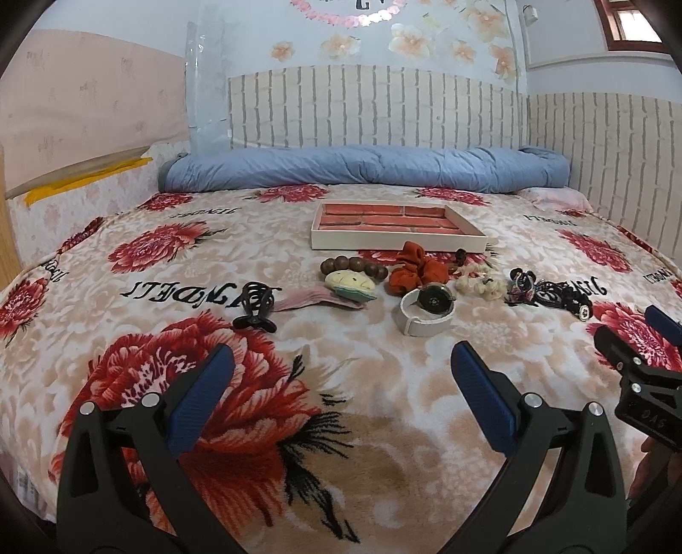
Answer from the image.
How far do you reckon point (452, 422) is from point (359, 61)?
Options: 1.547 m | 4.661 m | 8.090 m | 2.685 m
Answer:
1.547 m
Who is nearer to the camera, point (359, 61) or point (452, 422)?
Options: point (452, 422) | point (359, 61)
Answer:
point (452, 422)
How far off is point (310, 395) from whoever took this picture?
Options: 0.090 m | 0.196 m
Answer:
0.196 m
